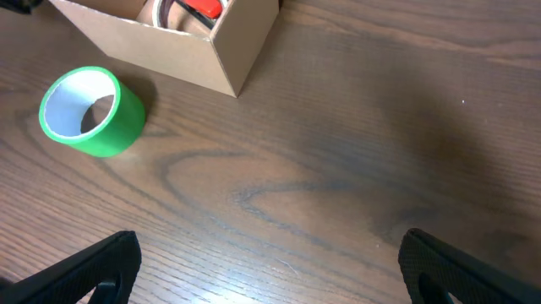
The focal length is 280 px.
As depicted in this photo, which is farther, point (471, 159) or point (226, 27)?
point (471, 159)

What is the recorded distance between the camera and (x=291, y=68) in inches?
12.70

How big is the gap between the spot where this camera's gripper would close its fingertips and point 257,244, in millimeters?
181

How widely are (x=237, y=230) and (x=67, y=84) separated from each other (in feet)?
0.796

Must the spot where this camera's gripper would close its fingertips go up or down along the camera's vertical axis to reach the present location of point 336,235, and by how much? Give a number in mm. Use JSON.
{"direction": "down", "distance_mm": 46}

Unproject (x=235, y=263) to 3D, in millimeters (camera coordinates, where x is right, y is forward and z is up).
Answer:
(-31, 263, -109)

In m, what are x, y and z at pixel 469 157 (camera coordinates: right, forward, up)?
(0.201, 0.271, -0.007)

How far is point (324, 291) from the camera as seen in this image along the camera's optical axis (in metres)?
0.248

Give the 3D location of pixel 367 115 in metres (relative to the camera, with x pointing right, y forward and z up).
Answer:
(0.107, 0.295, 0.038)

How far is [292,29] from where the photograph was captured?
340 millimetres

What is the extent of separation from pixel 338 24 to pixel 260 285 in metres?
0.307

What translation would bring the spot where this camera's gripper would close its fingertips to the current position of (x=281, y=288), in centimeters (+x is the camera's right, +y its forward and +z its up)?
(1.3, 15.7, -9.2)

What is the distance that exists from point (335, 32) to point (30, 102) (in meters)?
0.394

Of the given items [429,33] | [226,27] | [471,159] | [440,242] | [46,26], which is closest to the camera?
[440,242]

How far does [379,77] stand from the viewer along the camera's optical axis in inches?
12.12

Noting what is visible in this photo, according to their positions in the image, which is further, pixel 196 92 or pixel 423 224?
pixel 196 92

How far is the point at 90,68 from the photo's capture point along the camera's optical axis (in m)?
0.290

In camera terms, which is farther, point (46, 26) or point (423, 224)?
point (46, 26)

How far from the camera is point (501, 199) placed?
0.256 metres

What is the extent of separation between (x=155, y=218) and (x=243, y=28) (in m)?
0.213

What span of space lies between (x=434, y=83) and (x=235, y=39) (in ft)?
0.719

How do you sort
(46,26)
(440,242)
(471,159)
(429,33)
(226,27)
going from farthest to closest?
(46,26), (429,33), (471,159), (226,27), (440,242)

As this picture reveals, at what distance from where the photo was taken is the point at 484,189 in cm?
26.0

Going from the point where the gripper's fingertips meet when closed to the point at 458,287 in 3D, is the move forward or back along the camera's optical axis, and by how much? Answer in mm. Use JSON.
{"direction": "back", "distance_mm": 29}

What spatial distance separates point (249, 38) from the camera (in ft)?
0.961

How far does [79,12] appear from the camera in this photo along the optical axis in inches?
10.58

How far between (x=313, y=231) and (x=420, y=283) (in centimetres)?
18.6
